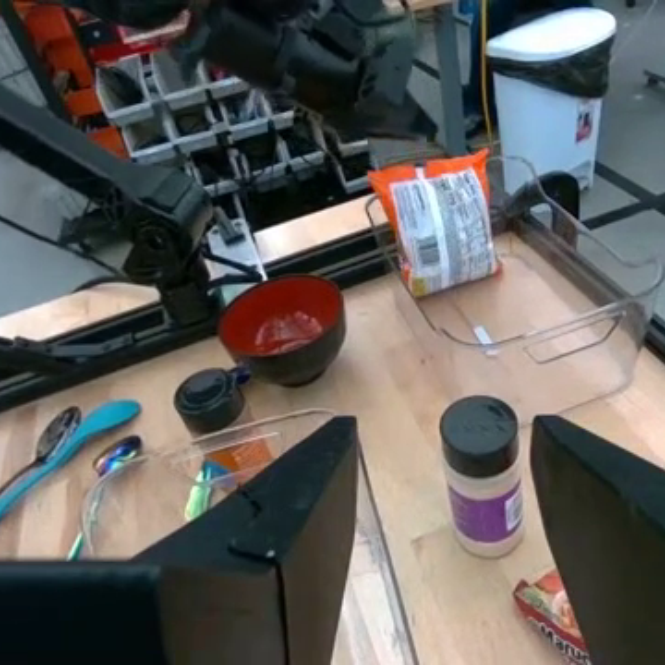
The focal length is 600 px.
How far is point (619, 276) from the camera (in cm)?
49.8
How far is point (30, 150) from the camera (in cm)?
50.1
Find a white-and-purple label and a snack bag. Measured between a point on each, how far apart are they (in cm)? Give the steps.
White-and-purple label: at (486, 518), depth ≈ 36.3 cm
Snack bag: at (433, 194), depth ≈ 55.3 cm
Difference across the image ≈ 24.3 cm
Depth difference = 55.3 − 36.3 = 19.0 cm
Distance = √(difference across the image² + depth difference²) = √(24.3² + 19.0²) = 30.8 cm
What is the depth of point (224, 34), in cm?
42.0
